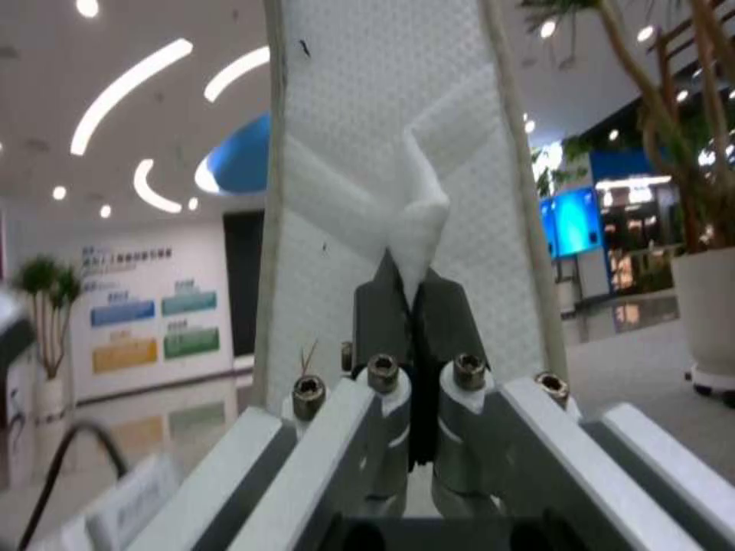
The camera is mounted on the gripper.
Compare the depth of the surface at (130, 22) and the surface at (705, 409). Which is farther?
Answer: Of the surface at (130, 22) and the surface at (705, 409), the one with the larger depth is the surface at (130, 22).
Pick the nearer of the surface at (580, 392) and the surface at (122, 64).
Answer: Depth-wise, of the surface at (580, 392) and the surface at (122, 64), the nearer is the surface at (580, 392).
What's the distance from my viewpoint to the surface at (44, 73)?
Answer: The distance from the camera to the surface at (44, 73) is 3.56 m.
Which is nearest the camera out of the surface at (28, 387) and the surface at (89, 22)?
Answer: Depth-wise, of the surface at (28, 387) and the surface at (89, 22), the nearer is the surface at (89, 22).
